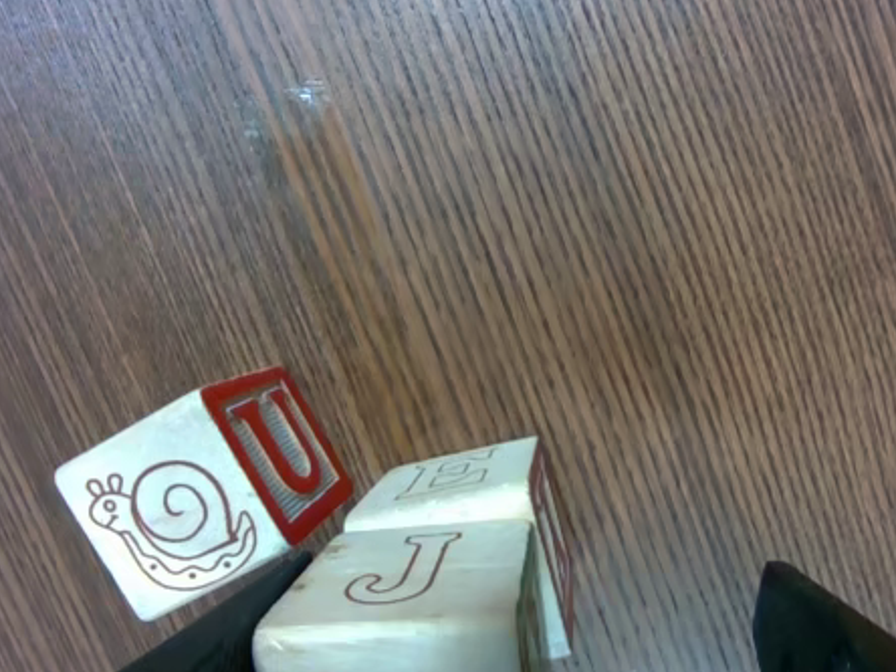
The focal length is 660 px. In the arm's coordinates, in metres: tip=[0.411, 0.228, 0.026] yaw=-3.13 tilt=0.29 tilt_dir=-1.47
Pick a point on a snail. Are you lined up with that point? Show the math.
Snail: pixel (198, 495)
Where the gripper would land: (533, 593)
Offset right in the picture ≈ -0.053 m
Offset up in the picture ≈ 0.011 m
Picture right, in the arm's axes = (cos(yaw), sin(yaw)) = (cos(-3.13), sin(-3.13)) = (-1.000, -0.012)
Picture up, in the arm's axes = (-sin(yaw), cos(yaw)) = (0.012, -1.000)
Move = offset right × picture right + offset up × picture up = -0.053 × (-1.000, -0.012) + 0.011 × (0.012, -1.000) = (0.053, -0.010) m
Goal = tip + move = (0.411, 0.228) + (0.053, -0.010) = (0.464, 0.218) m
Length of the move = √(0.053² + (-0.010)²) = 0.054 m
Lined up (within 0.02 m)? 0.054 ≥ 0.02, so no
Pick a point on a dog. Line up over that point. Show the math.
Dog: pixel (424, 610)
Where the gripper would land: (533, 593)
Offset right in the picture ≈ -0.011 m
Offset up in the picture ≈ 0.009 m (as if seen from straight overhead; perspective puts the point's pixel below the landing spot)
Picture right, in the arm's axes = (cos(yaw), sin(yaw)) = (cos(-3.13), sin(-3.13)) = (-1.000, -0.012)
Picture up, in the arm's axes = (-sin(yaw), cos(yaw)) = (0.012, -1.000)
Move = offset right × picture right + offset up × picture up = -0.011 × (-1.000, -0.012) + 0.009 × (0.012, -1.000) = (0.011, -0.009) m
Goal = tip + move = (0.411, 0.228) + (0.011, -0.009) = (0.422, 0.219) m
Length of the move = √(0.011² + (-0.009)²) = 0.014 m
Already lined up (within 0.02 m)? 0.014 < 0.02, so yes
